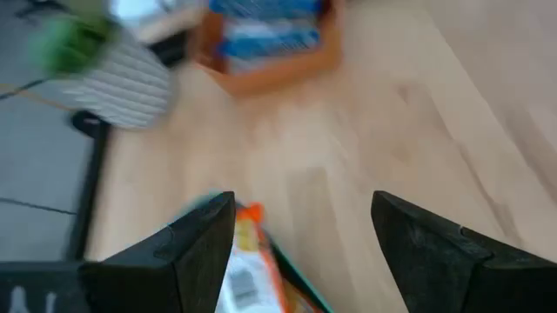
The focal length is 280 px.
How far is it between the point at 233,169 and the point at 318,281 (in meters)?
0.170

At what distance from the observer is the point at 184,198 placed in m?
0.371

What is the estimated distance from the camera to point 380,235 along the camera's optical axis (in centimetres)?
10.0

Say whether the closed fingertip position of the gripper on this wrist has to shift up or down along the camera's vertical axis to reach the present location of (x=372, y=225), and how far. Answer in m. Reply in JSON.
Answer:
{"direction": "down", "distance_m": 0.046}

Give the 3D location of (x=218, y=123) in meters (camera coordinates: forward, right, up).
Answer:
(0.409, -0.089, 0.053)

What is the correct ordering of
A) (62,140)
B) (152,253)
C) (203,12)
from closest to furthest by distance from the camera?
(152,253) < (203,12) < (62,140)

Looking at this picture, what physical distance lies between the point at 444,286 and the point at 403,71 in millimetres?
326

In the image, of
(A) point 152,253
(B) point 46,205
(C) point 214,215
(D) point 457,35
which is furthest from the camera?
(B) point 46,205

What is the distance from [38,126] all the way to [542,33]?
3115mm

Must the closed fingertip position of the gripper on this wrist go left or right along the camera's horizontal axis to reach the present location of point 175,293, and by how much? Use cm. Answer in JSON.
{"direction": "left", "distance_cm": 3.2}

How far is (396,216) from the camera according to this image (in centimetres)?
8.9

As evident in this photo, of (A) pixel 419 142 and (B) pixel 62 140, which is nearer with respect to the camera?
(A) pixel 419 142

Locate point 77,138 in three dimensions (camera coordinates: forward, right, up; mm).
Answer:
(2098, -1530, 156)

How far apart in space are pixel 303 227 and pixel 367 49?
0.251 metres

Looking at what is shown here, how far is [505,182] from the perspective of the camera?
25.3 centimetres

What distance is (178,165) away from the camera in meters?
0.399

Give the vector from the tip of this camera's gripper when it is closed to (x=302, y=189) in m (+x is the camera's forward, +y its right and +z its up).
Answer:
(0.209, 0.015, -0.015)

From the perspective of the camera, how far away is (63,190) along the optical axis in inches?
74.12

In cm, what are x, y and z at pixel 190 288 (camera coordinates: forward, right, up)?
(6.6, -2.1, -3.0)

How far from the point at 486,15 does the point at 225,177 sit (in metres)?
0.376

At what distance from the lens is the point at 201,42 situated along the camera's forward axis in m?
0.375

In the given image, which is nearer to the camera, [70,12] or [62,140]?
[70,12]

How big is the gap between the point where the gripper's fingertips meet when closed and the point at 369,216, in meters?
0.193

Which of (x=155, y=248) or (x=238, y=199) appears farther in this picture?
(x=238, y=199)

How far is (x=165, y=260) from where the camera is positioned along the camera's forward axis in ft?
0.192

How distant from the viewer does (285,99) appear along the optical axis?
0.387 meters

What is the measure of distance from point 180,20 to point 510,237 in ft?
1.968
